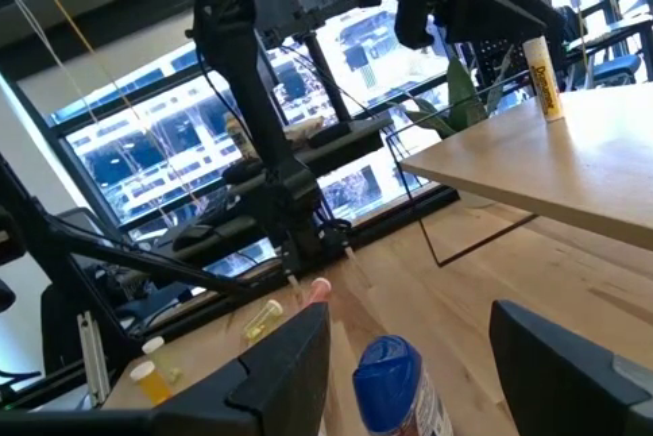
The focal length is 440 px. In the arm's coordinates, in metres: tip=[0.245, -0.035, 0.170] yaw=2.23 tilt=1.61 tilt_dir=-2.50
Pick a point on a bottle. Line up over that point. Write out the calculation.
Bottle: pixel (404, 413)
Spot straight below the gripper: below the image
Offset right in the image ≈ -0.042 m
Offset up in the image ≈ 0.114 m
Image right, in the arm's axes = (cos(yaw), sin(yaw)) = (cos(2.23), sin(2.23)) = (-0.612, 0.790)
Image up, in the arm's axes = (-sin(yaw), cos(yaw)) = (-0.790, -0.612)
Move = offset right * image right + offset up * image up = -0.042 * (-0.612, 0.790) + 0.114 * (-0.790, -0.612) = (-0.064, -0.103) m
New position = tip + move = (0.245, -0.035) + (-0.064, -0.103) = (0.181, -0.138) m
Length of the move = sqrt((-0.064)^2 + (-0.103)^2) = 0.121 m
Already lined up (within 0.02 m)? 0.121 >= 0.02, so no
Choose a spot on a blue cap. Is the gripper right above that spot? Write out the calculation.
Blue cap: pixel (386, 377)
Spot straight below the gripper: below the image
Offset right in the image ≈ -0.044 m
Offset up in the image ≈ 0.126 m
Image right, in the arm's axes = (cos(yaw), sin(yaw)) = (cos(2.23), sin(2.23)) = (-0.612, 0.790)
Image up, in the arm's axes = (-sin(yaw), cos(yaw)) = (-0.790, -0.612)
Move = offset right * image right + offset up * image up = -0.044 * (-0.612, 0.790) + 0.126 * (-0.790, -0.612) = (-0.073, -0.112) m
New position = tip + move = (0.245, -0.035) + (-0.073, -0.112) = (0.172, -0.147) m
Length of the move = sqrt((-0.073)^2 + (-0.112)^2) = 0.134 m
Lined up (within 0.02 m)? 0.134 >= 0.02, so no
